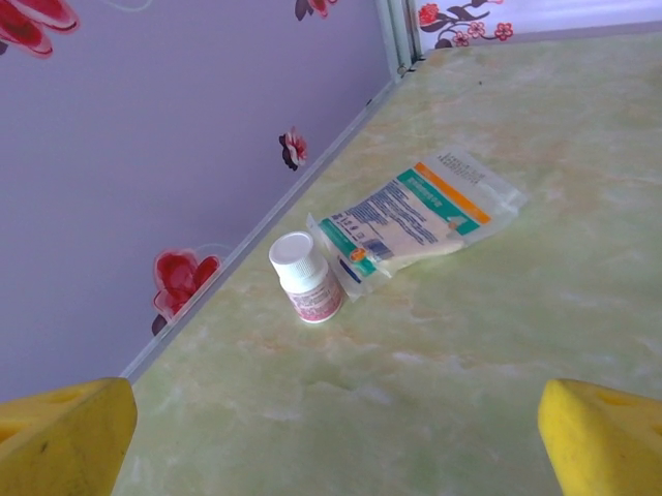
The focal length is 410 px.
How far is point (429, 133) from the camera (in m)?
0.350
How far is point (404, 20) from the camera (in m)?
0.493
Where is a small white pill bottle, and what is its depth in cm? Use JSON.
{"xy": [305, 277], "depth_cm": 21.5}
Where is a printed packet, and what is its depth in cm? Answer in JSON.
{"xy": [414, 217], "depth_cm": 26.9}
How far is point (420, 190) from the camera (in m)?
0.287
